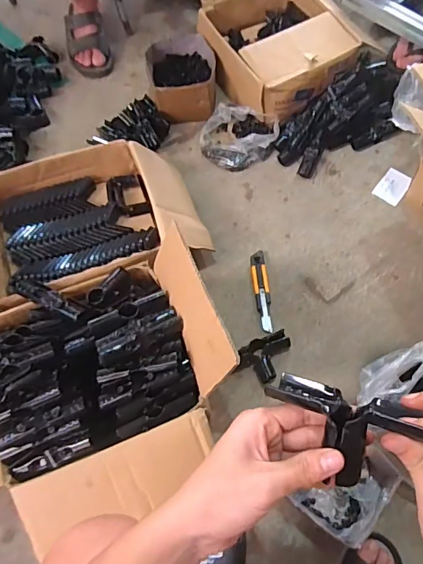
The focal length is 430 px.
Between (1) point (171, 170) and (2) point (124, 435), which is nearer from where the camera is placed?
(2) point (124, 435)

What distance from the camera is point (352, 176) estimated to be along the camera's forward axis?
40.46 inches

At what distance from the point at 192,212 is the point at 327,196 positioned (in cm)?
32.5

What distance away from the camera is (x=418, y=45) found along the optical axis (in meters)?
1.11

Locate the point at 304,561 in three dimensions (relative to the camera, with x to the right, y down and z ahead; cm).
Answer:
(16.4, 48.1, 67.7)

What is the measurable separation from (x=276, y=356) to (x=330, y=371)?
0.367 ft

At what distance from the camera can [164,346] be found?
71.7cm

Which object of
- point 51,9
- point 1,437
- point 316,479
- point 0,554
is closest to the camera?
point 316,479

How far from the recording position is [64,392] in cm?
68.9

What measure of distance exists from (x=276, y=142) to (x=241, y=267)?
1.127 feet

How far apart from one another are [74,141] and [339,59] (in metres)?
0.68

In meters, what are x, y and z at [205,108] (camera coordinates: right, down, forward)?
(0.007, -0.423, 1.133)

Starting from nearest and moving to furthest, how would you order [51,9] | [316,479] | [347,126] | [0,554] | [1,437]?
[316,479] → [1,437] → [0,554] → [347,126] → [51,9]

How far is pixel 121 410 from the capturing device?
0.70 m

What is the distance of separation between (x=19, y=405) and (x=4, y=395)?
0.03m

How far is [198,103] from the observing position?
112.4cm

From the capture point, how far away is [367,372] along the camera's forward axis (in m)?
0.77

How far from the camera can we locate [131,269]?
2.697 ft

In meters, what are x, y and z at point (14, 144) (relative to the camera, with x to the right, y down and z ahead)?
(-0.430, -0.305, 1.120)

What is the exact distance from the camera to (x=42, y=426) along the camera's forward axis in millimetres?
686

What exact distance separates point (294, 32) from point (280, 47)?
6.6cm

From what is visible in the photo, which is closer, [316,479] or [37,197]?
[316,479]
